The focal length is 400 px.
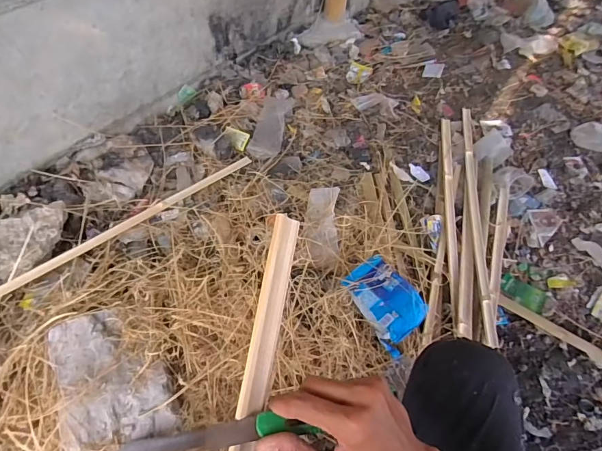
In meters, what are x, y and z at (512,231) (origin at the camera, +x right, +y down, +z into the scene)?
(0.608, 0.017, 1.141)

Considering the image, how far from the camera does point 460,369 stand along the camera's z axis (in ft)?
1.50

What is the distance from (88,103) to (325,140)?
0.71 meters

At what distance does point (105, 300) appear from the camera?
86.3 cm

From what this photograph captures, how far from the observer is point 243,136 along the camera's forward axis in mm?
1277

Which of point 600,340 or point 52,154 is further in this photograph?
point 52,154

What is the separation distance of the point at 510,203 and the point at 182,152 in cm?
101.5

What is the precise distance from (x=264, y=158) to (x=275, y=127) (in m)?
0.14

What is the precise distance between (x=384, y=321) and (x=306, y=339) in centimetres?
17.8

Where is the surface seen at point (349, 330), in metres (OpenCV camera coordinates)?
(0.108, 0.232, 0.874)

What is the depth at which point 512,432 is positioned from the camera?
44.8 centimetres

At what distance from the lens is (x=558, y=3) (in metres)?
1.79

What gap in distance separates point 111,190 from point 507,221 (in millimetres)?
1119

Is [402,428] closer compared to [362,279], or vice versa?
[402,428]

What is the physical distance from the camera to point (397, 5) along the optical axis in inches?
70.61

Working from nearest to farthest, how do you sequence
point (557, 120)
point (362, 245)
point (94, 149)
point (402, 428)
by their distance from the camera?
1. point (402, 428)
2. point (362, 245)
3. point (94, 149)
4. point (557, 120)

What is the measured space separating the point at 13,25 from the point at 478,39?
158.5 cm

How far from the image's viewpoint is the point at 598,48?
1536 millimetres

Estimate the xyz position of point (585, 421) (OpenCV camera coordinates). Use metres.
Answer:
(0.611, 0.422, 0.851)

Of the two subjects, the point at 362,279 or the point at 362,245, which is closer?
the point at 362,279

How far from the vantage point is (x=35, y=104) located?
0.99 metres

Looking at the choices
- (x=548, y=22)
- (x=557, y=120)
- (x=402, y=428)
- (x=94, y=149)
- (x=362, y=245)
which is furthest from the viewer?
(x=548, y=22)

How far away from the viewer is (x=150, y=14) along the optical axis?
43.45 inches
